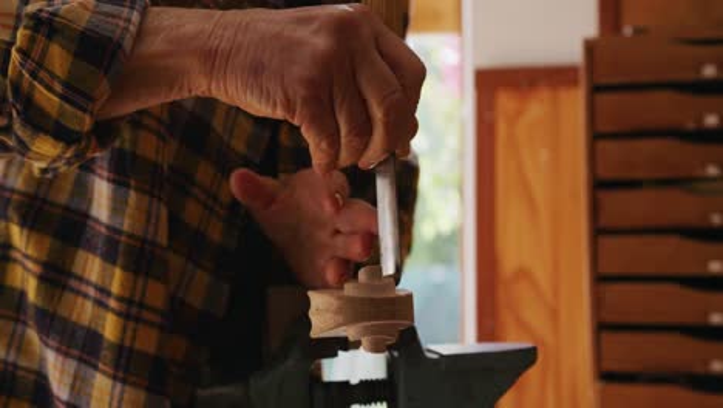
How wide is the wooden turned piece at (362, 311) from the gripper's point of view?
[A] 3.8 inches
[B] 2.3 inches

B

What's the depth to the wooden turned piece at (362, 311)?
[A] 40.1 inches
[B] 13.3 inches
[C] 27.7 inches
[D] 19.2 inches

C

